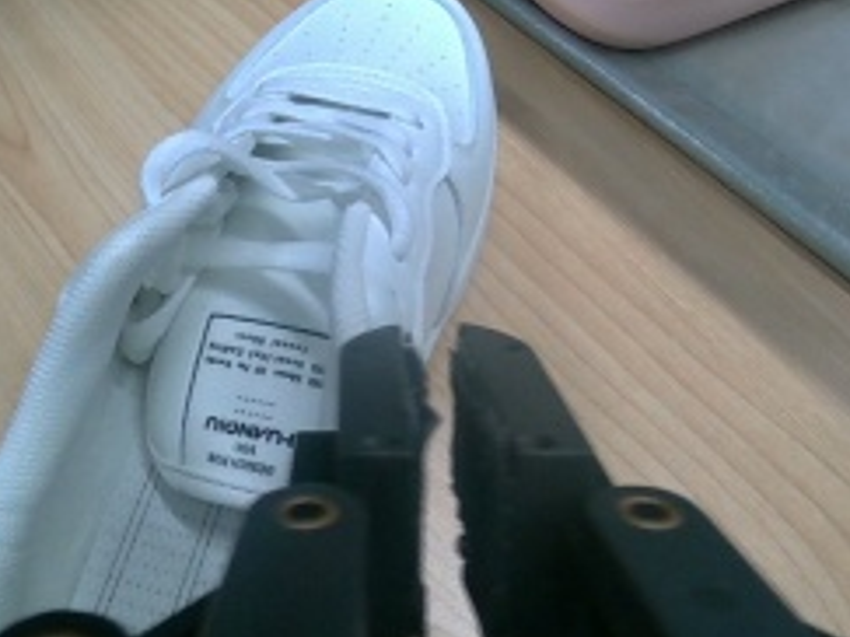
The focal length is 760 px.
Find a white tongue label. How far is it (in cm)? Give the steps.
Location: (267, 362)
Opposite edges: (244, 489), (277, 328)
Size in pixels = √((277 - 244)² + (489 - 328)²) = 164 px
True size ≈ 3.8 cm
Depth = focal length × true size / size in pixels = 760 × 3.8 / 164 = 17.6 cm
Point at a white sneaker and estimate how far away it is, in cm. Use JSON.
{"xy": [299, 243], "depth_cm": 17.9}
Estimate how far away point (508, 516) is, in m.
0.080
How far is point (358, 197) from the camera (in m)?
0.177
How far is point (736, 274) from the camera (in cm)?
27.2
